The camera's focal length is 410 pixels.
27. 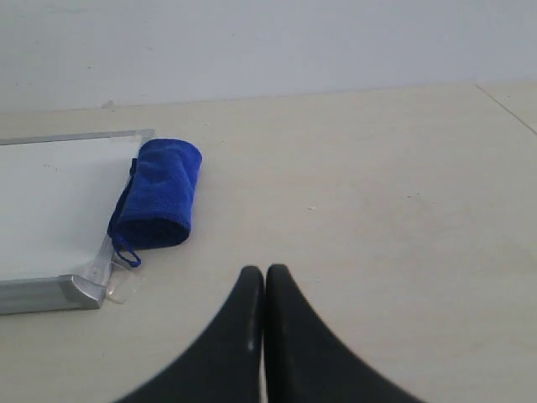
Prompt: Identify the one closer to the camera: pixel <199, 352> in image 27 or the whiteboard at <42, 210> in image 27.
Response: Pixel <199, 352> in image 27

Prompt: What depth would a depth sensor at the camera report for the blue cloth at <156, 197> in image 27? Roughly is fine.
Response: 0.40 m

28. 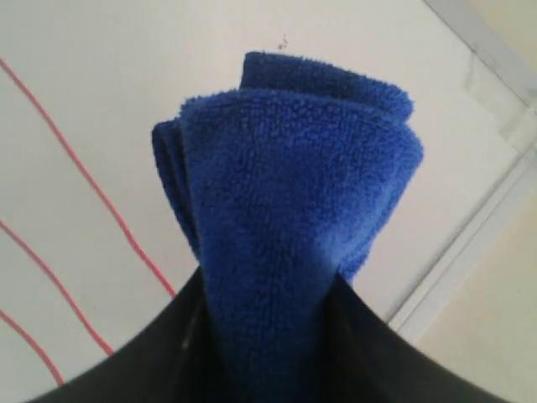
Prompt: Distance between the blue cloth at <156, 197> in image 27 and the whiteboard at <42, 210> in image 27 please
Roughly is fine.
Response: 0.14 m

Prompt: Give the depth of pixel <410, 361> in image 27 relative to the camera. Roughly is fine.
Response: 0.29 m

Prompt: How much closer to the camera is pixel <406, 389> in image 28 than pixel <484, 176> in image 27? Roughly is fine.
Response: 0.40 m

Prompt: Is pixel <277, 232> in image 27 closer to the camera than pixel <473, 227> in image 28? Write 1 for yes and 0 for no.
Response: 0

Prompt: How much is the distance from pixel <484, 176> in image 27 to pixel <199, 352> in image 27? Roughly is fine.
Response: 0.47 m

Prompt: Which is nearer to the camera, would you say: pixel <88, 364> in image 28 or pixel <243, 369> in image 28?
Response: Pixel <243, 369> in image 28

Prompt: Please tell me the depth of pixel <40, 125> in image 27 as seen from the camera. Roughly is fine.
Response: 0.63 m

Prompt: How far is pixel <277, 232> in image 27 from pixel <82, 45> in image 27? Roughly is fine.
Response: 0.43 m

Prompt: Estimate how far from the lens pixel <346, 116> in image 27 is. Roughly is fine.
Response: 0.60 m

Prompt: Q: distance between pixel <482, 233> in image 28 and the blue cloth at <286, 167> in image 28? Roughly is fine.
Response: 0.14 m

